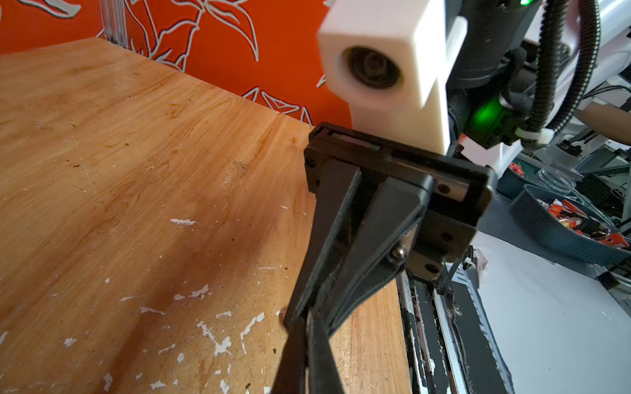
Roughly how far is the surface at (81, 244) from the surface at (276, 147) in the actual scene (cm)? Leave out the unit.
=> 32.2
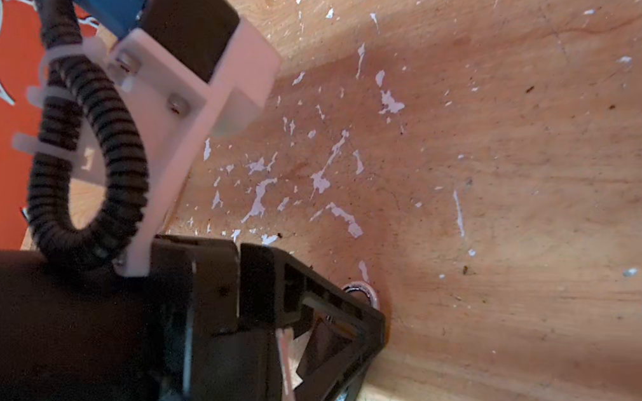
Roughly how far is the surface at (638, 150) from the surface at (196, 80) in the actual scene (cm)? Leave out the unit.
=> 14.6
